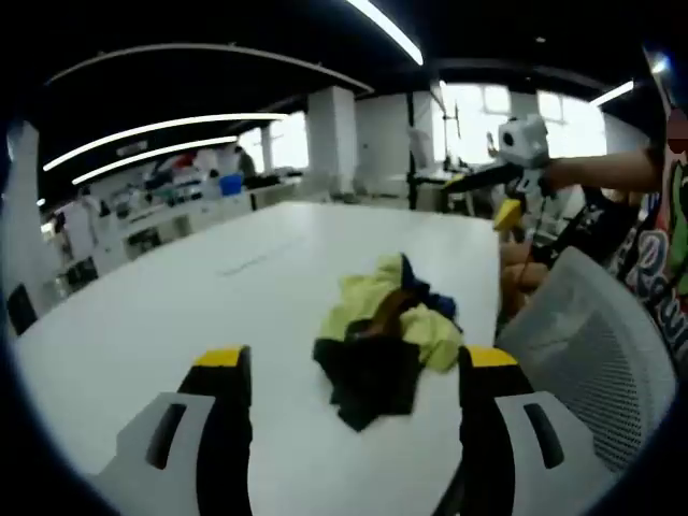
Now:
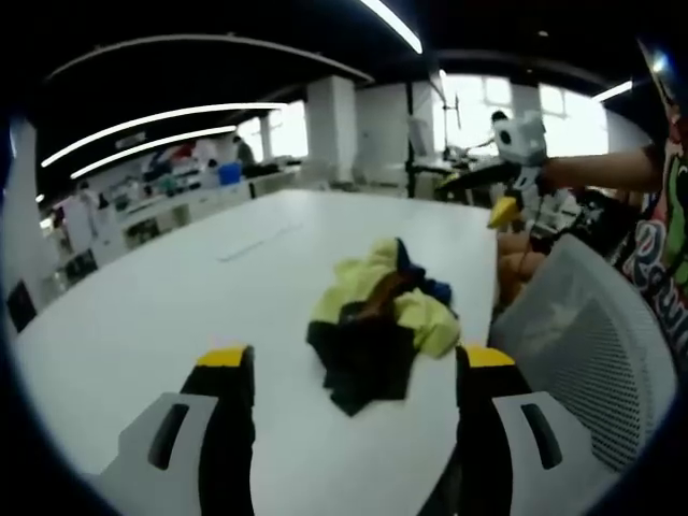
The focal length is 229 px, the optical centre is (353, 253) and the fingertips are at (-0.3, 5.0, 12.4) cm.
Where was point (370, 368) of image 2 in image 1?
[376, 384]
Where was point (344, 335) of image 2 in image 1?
[351, 352]
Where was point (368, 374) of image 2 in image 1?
[374, 391]
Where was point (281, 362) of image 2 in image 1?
[287, 378]
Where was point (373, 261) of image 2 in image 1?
[378, 278]
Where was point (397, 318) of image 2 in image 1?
[402, 335]
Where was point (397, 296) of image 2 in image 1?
[402, 312]
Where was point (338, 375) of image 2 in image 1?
[344, 393]
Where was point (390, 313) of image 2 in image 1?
[396, 330]
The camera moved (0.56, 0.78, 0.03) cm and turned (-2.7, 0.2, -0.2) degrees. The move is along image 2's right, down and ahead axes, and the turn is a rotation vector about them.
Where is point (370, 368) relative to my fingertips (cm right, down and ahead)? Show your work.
In image 1: (376, 384)
Lens distortion: too large to triangulate
Depth ≈ 21.8 cm
Right of the camera ≈ 1.8 cm
Down from the camera ≈ 12.1 cm
From the fingertips = (right, down, depth) - fingertips = (1.8, 12.1, 21.8) - (-0.3, 5.0, 12.4) = (2.1, 7.1, 9.4) cm
Would closing now pinch that exact spot? no
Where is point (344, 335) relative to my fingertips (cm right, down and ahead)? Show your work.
In image 1: (351, 352)
Lens distortion: small
Without the rotation = (351, 352) rotated by (2.7, -0.2, 0.2) degrees = (350, 339)
Shift in x = 350 - 344 = 6 px, too small to triangulate
Depth ≈ 22.7 cm
Right of the camera ≈ -0.9 cm
Down from the camera ≈ 8.5 cm
From the fingertips = (right, down, depth) - fingertips = (-0.9, 8.5, 22.7) - (-0.3, 5.0, 12.4) = (-0.6, 3.5, 10.3) cm
Would closing now pinch that exact spot? no
